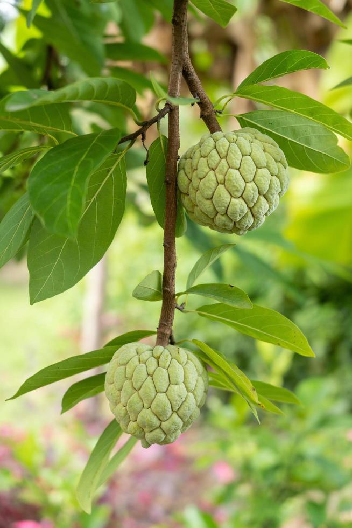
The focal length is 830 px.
From the viewpoint of this photo, the upper custard apple fruit at x=232, y=180 is 58 centimeters away.
From the viewpoint of this photo, the spot at pixel x=70, y=189 is 51 centimeters away.
From the viewpoint of this photo, the thin twig at x=147, y=124 is 60 centimeters away.
